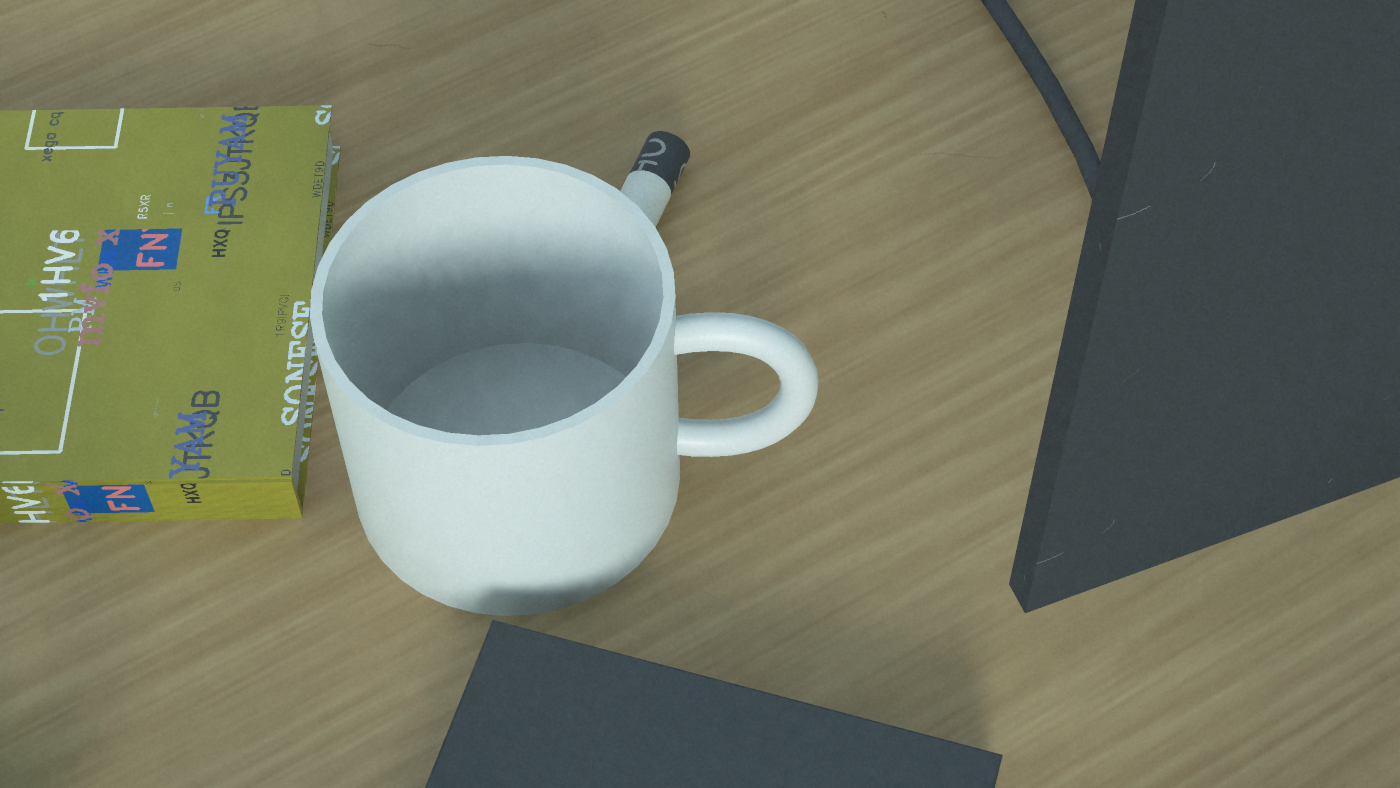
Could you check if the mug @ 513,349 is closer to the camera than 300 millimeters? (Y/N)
N
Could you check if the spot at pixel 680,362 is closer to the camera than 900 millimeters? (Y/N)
Y
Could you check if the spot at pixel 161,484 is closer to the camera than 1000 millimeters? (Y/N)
Y
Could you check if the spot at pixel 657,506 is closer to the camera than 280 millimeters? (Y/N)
N
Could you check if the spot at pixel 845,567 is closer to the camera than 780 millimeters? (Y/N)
Y
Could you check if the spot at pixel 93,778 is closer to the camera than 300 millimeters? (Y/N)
N
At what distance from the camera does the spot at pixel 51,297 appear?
620 millimeters
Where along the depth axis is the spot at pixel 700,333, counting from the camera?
547 millimeters
